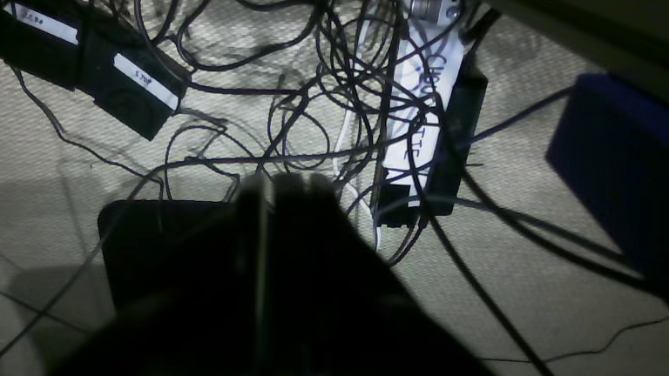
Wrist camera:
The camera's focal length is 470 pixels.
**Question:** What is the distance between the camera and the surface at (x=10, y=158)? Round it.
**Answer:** 73 centimetres.

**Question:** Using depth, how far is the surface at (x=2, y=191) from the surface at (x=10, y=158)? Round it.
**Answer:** 7 centimetres.

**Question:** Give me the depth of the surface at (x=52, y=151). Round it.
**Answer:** 73 centimetres.

